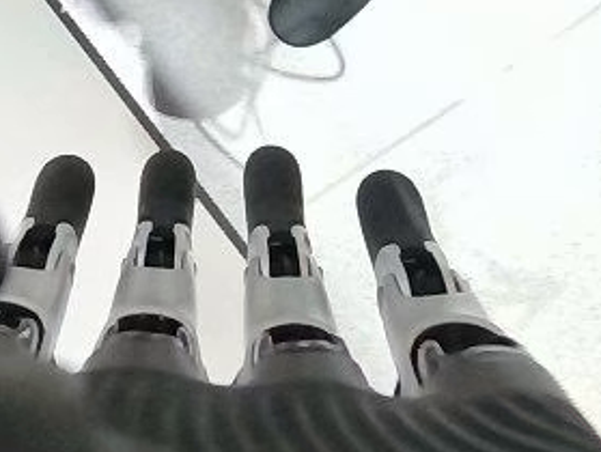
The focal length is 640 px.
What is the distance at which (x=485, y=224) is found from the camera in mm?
625

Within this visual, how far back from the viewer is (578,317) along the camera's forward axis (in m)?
0.64

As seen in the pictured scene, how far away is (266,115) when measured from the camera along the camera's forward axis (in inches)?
23.83

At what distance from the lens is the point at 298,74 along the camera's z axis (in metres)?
0.59

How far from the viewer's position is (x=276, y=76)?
0.59 meters

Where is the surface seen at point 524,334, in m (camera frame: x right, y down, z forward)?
(0.198, 0.097, 0.651)

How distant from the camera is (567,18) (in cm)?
57.0

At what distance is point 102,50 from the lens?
1.948 feet

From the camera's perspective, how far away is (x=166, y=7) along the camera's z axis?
1.907ft

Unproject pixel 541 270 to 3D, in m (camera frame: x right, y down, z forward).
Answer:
(0.207, 0.037, 0.633)

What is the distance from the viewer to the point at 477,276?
2.100 ft
